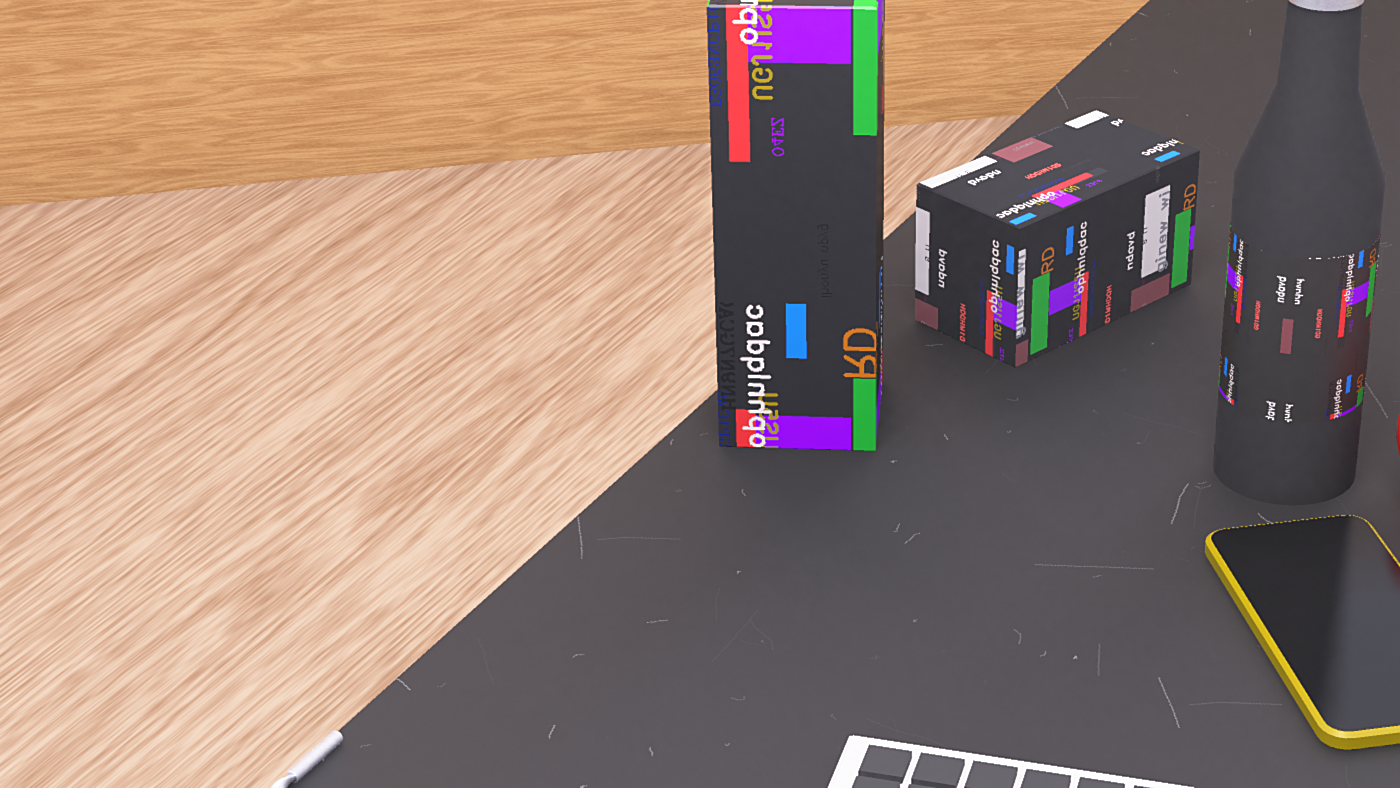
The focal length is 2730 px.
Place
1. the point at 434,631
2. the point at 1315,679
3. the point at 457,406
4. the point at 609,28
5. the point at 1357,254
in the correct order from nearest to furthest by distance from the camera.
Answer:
the point at 1315,679
the point at 1357,254
the point at 434,631
the point at 457,406
the point at 609,28

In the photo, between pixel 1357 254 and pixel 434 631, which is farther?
pixel 434 631

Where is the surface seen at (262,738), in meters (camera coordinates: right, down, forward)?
(-0.399, 0.314, 2.491)

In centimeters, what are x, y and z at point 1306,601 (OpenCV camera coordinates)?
(23.7, 8.1, 106.7)

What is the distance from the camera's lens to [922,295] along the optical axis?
128.9 centimetres

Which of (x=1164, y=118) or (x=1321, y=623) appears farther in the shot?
(x=1164, y=118)

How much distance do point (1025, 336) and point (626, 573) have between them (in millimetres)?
247

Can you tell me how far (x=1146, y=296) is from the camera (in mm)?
1303

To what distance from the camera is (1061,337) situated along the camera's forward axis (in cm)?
127.0

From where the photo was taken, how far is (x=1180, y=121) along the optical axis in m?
1.50

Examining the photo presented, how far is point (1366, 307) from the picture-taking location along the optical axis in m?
1.11

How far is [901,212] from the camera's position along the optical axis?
342.7cm

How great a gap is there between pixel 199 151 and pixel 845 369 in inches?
97.32

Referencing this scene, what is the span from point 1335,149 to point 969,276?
227mm

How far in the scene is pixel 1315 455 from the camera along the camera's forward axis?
1.13 metres

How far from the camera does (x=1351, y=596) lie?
1069mm

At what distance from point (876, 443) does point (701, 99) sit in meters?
2.44
